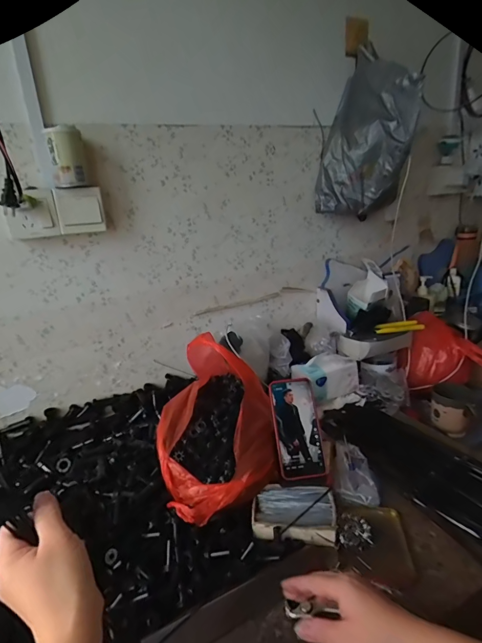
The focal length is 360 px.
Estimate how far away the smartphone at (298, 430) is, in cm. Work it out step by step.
Opposite edges: (291, 379), (305, 480)
Actual size parallel to the image plane ≈ 17.7 cm
Size in the image = sqrt((305 - 291)^2 + (480 - 379)^2) = 102 px
Distance from the camera = focal length * actual size / size in the image = 360 * 17.7 / 102 = 62.5 cm
